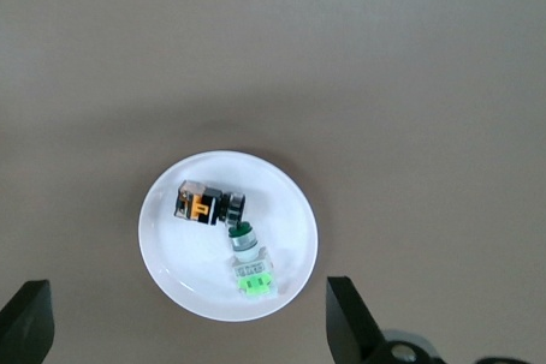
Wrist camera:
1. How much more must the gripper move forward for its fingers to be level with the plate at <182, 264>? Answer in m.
The plate at <182, 264> is 0.324 meters ahead.
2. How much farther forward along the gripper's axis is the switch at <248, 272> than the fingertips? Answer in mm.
Approximately 287 millimeters.
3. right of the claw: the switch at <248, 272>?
Yes
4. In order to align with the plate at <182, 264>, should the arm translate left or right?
For the plate at <182, 264>, it's left.
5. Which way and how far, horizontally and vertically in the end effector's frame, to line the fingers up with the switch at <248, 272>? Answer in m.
It's 0.043 meters to the right and 0.129 meters down.
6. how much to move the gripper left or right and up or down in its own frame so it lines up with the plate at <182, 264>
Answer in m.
Aligning the claw with the plate at <182, 264> in the gripper's frame takes 0.026 meters to the left and 0.138 meters down.
